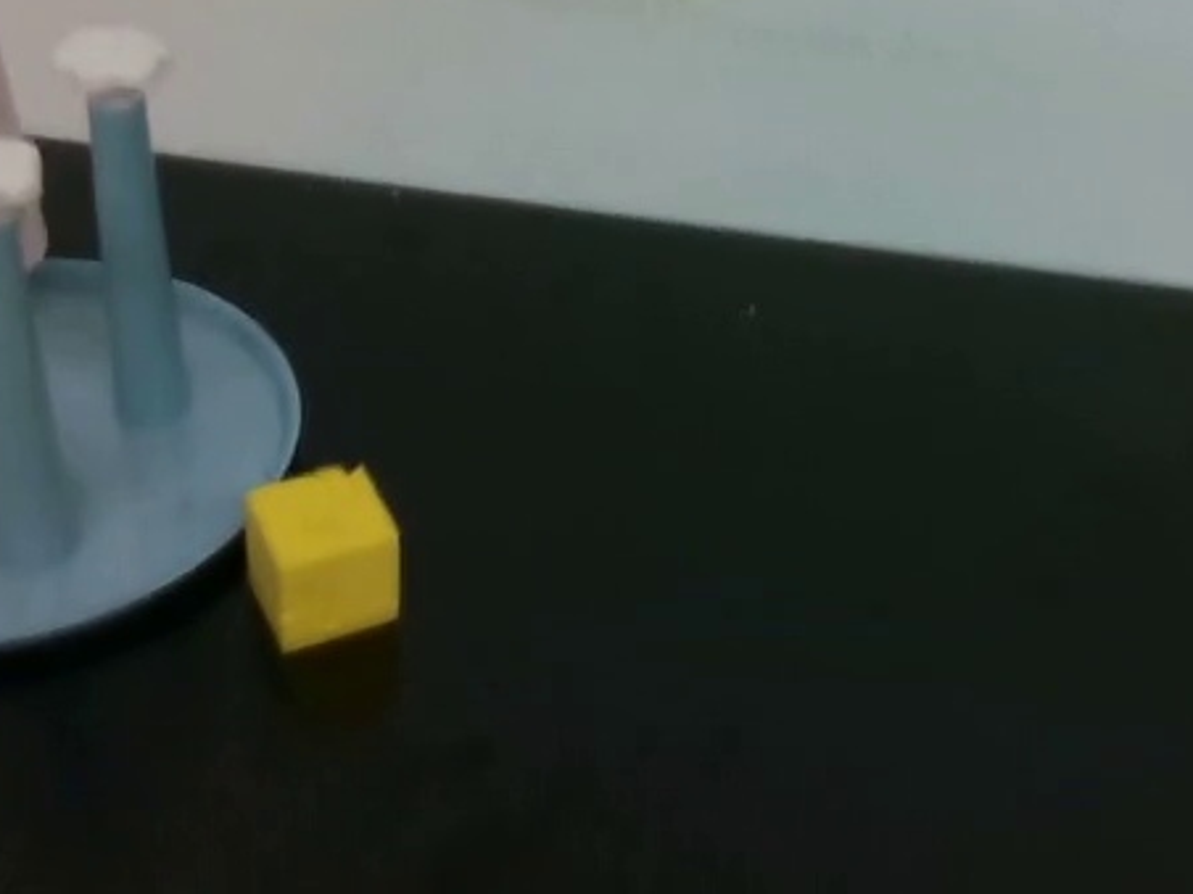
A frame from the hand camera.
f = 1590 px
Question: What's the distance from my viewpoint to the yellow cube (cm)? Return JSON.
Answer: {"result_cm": 34.9}

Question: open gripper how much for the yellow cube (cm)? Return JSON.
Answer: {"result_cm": 3.3}

